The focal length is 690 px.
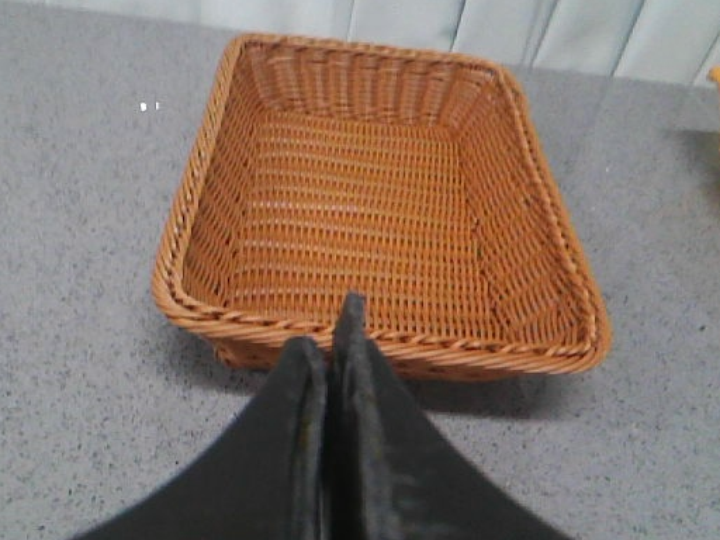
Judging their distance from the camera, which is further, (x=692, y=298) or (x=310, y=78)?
(x=310, y=78)

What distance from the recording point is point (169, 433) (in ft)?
1.188

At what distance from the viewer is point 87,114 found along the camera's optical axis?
0.565 metres

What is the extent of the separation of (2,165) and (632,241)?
482 millimetres

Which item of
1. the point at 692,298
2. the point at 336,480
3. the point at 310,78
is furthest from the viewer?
the point at 310,78

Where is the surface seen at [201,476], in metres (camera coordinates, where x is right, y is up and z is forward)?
(-0.016, -0.021, 0.072)

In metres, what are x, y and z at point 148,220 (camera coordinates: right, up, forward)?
(-0.149, 0.035, 0.479)

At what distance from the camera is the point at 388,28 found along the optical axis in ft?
2.388

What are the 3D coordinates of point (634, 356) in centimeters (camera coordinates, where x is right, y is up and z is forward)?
(17.6, -5.5, 45.6)

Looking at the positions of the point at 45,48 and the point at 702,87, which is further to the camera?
the point at 702,87

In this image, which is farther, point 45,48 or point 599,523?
point 45,48

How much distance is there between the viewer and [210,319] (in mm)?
332

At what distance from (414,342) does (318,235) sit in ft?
0.507

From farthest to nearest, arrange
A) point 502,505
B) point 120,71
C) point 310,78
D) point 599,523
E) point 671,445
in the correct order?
point 120,71, point 310,78, point 671,445, point 599,523, point 502,505

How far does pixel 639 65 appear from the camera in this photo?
2.531ft

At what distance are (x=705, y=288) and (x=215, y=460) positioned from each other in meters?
0.516

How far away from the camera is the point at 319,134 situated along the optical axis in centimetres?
57.4

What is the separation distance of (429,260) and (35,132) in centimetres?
32.6

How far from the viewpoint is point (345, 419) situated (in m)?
0.095

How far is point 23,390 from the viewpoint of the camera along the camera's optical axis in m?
0.367

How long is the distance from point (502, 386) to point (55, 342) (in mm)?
261

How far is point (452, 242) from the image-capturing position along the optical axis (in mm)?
491

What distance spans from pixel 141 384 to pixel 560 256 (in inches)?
9.95
